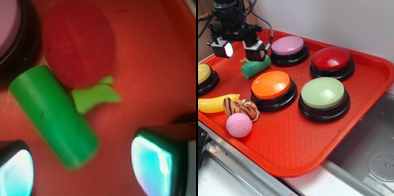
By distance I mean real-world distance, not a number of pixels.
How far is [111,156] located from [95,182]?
0.023m

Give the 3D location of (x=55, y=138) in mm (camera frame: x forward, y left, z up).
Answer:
(73, 24, -22)

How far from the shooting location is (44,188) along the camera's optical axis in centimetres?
9.0

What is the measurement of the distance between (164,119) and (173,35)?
0.254 ft

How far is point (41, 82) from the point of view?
0.074 meters

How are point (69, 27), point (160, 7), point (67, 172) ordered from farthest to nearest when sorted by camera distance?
point (160, 7) > point (67, 172) > point (69, 27)

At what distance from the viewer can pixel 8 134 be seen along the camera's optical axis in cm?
8.7

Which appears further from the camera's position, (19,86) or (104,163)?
(104,163)

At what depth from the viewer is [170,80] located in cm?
11.9

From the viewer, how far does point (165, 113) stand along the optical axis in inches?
4.53

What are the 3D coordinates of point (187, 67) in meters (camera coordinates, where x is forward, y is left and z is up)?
(0.124, -0.082, 0.027)

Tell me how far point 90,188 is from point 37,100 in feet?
0.252

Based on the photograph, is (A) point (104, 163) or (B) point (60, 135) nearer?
(B) point (60, 135)

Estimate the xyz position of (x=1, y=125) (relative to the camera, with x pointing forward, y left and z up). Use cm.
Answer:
(8.6, 6.8, -1.9)

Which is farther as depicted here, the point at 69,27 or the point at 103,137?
the point at 103,137

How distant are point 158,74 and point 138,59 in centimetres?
2.1

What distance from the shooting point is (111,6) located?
4.38 inches

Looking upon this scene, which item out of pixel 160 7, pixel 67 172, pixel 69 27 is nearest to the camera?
pixel 69 27

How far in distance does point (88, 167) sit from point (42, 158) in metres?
0.034

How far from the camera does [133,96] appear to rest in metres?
0.110

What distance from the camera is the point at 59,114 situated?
0.073 metres

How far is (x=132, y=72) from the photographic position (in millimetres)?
112
